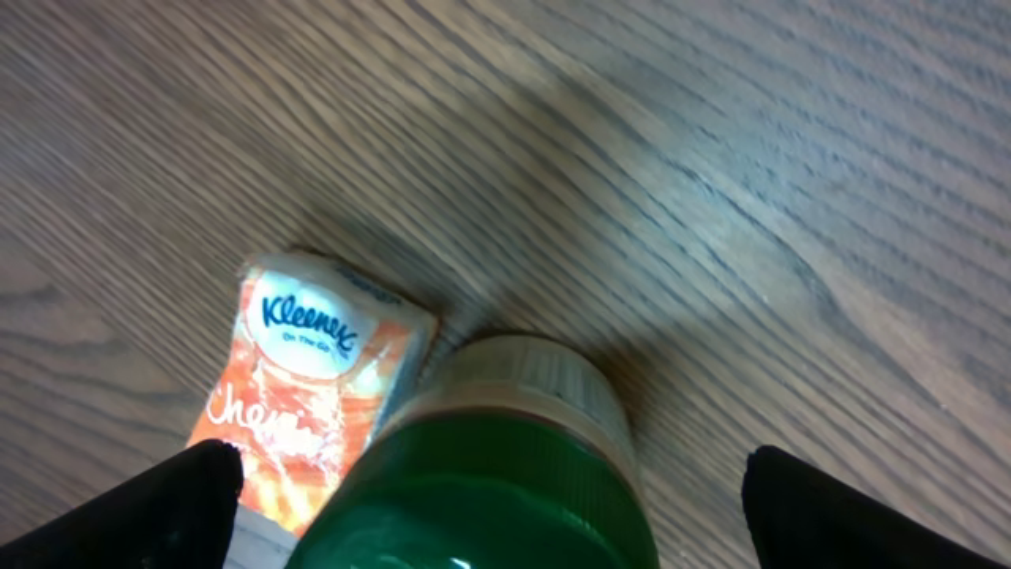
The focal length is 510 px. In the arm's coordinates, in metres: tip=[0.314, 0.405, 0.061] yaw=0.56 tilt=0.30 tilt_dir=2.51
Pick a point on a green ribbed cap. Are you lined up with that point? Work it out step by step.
Green ribbed cap: pixel (479, 492)
Spot straight below the gripper: (499, 470)
Offset right in the picture ≈ -0.001 m
Offset up in the picture ≈ 0.006 m, after correcting for the viewing angle (in raw pixels, the point is below the landing spot)
Picture right, in the arm's axes = (cos(yaw), sin(yaw)) = (cos(0.56), sin(0.56)) = (0.847, 0.531)
Picture up, in the arm's axes = (-sin(yaw), cos(yaw)) = (-0.531, 0.847)
Move = offset right × picture right + offset up × picture up = -0.001 × (0.847, 0.531) + 0.006 × (-0.531, 0.847) = (-0.004, 0.005) m
Goal = tip + move = (0.314, 0.405) + (-0.004, 0.005) = (0.310, 0.410) m
Distance to move = √((-0.004)² + 0.005²) = 0.006 m
Lined up (within 0.02 m)? 0.006 < 0.02, so yes
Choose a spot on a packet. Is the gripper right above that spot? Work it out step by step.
Packet: pixel (332, 339)
Spot straight below the gripper: (499, 470)
Offset right in the picture ≈ -0.050 m
Offset up in the picture ≈ 0.014 m
Picture right, in the arm's axes = (cos(yaw), sin(yaw)) = (cos(0.56), sin(0.56)) = (0.847, 0.531)
Picture up, in the arm's axes = (-sin(yaw), cos(yaw)) = (-0.531, 0.847)
Move = offset right × picture right + offset up × picture up = -0.050 × (0.847, 0.531) + 0.014 × (-0.531, 0.847) = (-0.050, -0.015) m
Goal = tip + move = (0.314, 0.405) + (-0.050, -0.015) = (0.264, 0.390) m
Distance to move = √((-0.050)² + (-0.015)²) = 0.052 m
Lined up (within 0.02 m)? 0.052 ≥ 0.02, so no
